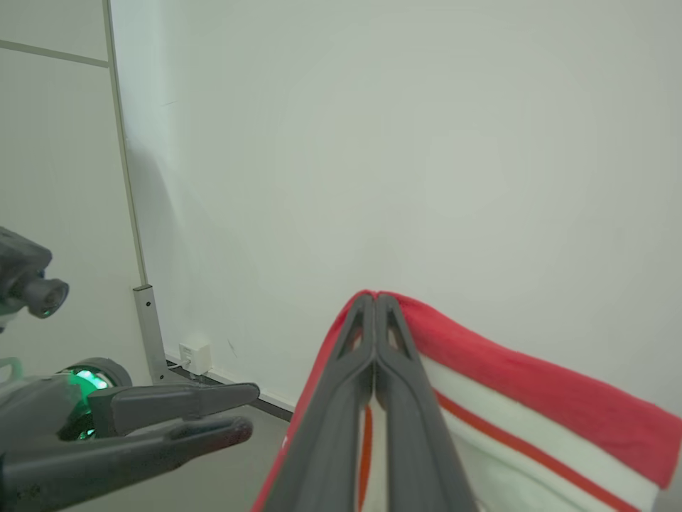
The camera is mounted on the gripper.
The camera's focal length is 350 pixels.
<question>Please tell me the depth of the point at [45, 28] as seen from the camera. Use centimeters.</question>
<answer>72.9 cm</answer>
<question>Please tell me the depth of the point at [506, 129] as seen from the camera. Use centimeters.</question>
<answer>53.5 cm</answer>
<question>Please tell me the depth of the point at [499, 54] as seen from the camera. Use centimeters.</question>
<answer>52.1 cm</answer>
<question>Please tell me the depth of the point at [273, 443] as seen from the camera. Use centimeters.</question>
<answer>88.9 cm</answer>
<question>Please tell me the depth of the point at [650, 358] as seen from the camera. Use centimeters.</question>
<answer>46.6 cm</answer>
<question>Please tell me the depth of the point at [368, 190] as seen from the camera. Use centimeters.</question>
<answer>69.3 cm</answer>
